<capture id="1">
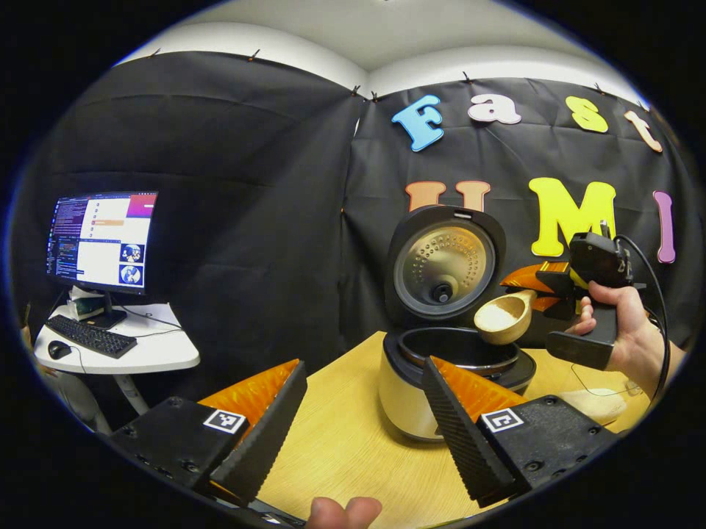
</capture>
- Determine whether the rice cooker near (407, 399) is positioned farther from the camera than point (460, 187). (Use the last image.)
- No
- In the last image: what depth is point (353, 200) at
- The camera is 0.934 meters from point (353, 200).
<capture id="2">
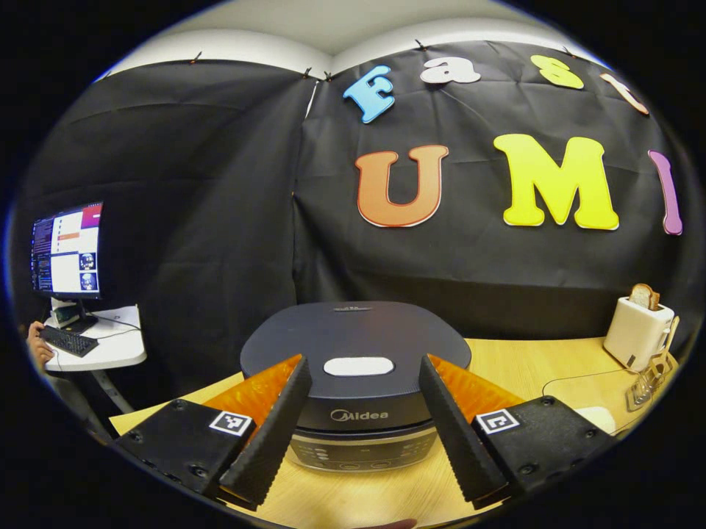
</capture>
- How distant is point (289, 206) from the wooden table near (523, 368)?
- It's about 0.847 meters.
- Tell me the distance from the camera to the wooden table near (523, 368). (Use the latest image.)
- About 0.335 meters from the camera.
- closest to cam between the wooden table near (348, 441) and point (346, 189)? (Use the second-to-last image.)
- The wooden table near (348, 441) is closer.
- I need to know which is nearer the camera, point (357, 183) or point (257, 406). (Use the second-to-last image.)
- Point (257, 406) is nearer.
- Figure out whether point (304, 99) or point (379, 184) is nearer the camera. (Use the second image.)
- That would be point (379, 184).
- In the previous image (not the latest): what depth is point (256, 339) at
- 0.765 meters from the camera.
